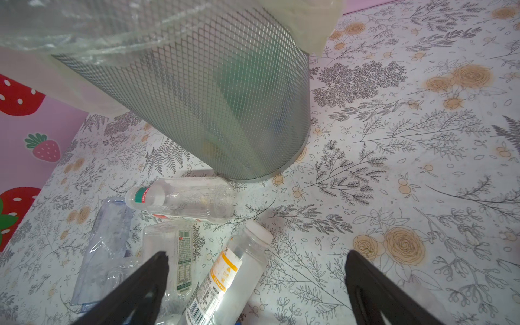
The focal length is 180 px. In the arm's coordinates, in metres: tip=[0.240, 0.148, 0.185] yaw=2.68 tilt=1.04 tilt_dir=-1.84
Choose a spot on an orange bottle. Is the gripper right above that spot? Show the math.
Orange bottle: at (233, 276)
Where the gripper would land: (300, 273)
Offset right in the image ≈ -0.072 m
Offset up in the image ≈ -0.004 m
Image right, in the arm's axes = (cos(yaw), sin(yaw)) = (cos(2.68), sin(2.68)) = (-0.895, 0.445)
Image up, in the arm's axes = (-sin(yaw), cos(yaw)) = (-0.445, -0.895)
Move = offset right * image right + offset up * image up = -0.072 * (-0.895, 0.445) + (-0.004) * (-0.445, -0.895) = (0.066, -0.028) m
New position = tip + move = (0.240, 0.148) + (0.066, -0.028) = (0.306, 0.120) m
Length of the move = sqrt(0.066^2 + (-0.028)^2) = 0.072 m
Lined up (within 0.02 m)? 0.072 >= 0.02, so no
